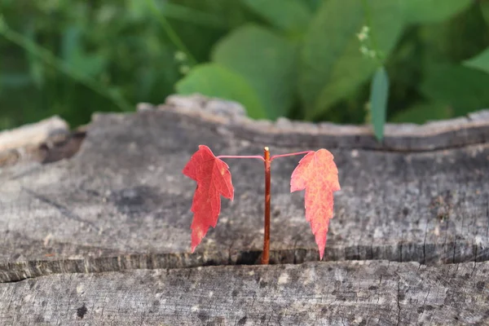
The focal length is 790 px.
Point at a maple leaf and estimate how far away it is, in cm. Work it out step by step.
Pixel: (317, 191)
Opposite edges: (314, 151), (321, 258)
Apparent span = sqrt((321 - 314)**2 + (258 - 151)**2) = 107 px
Physical span ~ 4.3 cm
Depth = focal length * physical span / apparent span = 790 * 4.3 / 107 = 31.7 cm
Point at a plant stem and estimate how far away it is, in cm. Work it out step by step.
Pixel: (266, 209)
Opposite edges: (266, 264), (267, 147)
Apparent span = sqrt((267 - 266)**2 + (264 - 147)**2) = 117 px
Physical span ~ 5.1 cm
Depth = focal length * physical span / apparent span = 790 * 5.1 / 117 = 34.4 cm
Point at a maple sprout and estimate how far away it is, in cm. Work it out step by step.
Pixel: (301, 179)
Opposite edges: (196, 191), (338, 189)
Apparent span = sqrt((338 - 196)**2 + (191 - 189)**2) = 142 px
Physical span ~ 5.7 cm
Depth = focal length * physical span / apparent span = 790 * 5.7 / 142 = 31.7 cm
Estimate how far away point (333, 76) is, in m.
0.49
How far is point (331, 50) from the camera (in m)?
0.48
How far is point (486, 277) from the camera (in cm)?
33.4
